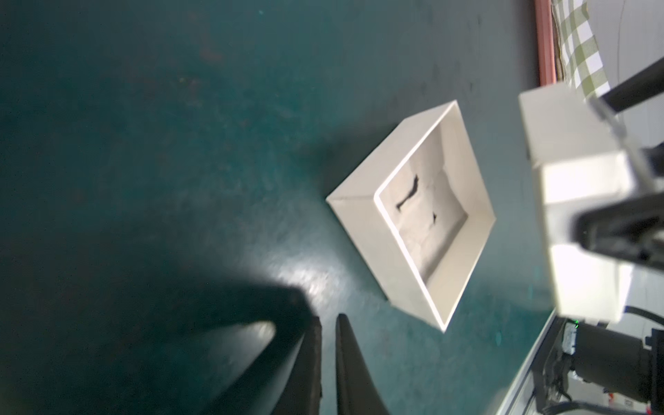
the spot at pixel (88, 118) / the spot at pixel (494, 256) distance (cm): 26.2
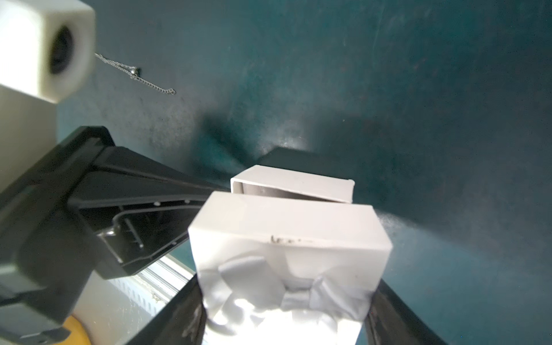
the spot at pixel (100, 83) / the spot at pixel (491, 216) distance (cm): 32.7
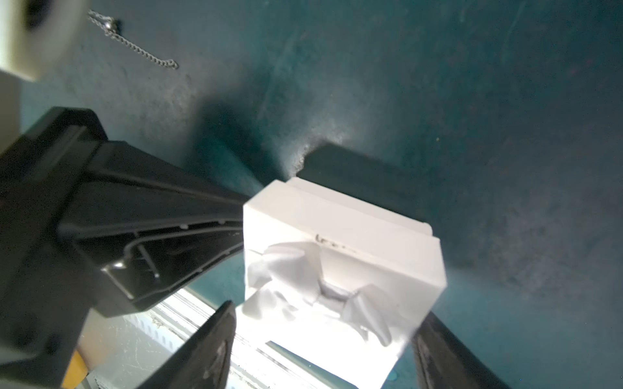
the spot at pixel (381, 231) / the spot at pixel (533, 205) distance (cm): 6.1
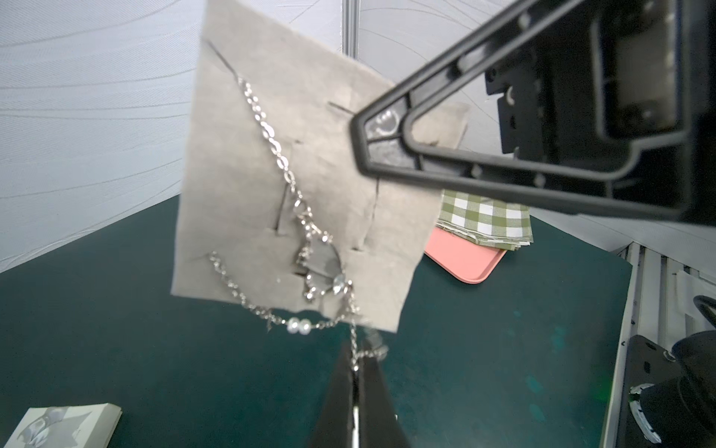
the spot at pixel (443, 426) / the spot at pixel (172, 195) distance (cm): 60.6
